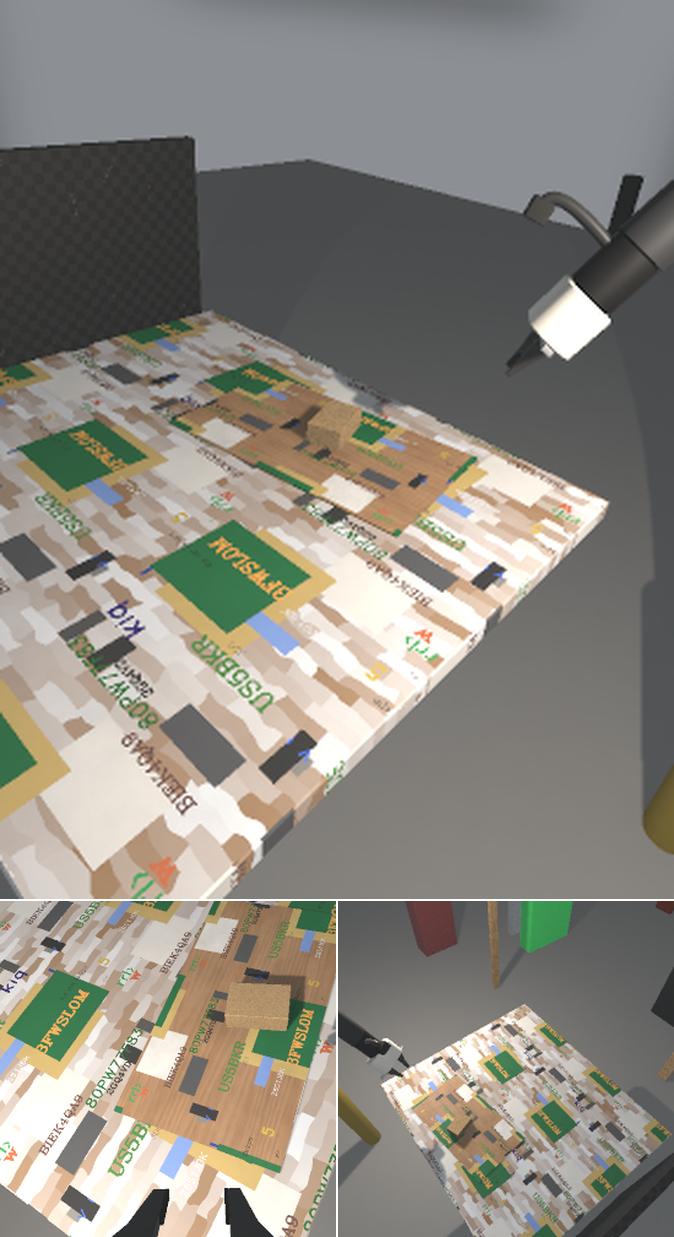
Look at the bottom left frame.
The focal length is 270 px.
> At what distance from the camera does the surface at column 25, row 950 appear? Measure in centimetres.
Around 52.3 centimetres.
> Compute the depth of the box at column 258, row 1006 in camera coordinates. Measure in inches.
I'd say 12.4 inches.
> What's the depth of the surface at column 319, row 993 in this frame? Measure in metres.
0.328 metres, roughly.
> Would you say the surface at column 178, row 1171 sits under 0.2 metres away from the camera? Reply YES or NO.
NO
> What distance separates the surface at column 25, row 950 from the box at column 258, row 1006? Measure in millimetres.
Close to 420 millimetres.
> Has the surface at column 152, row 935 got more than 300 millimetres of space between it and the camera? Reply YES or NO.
YES
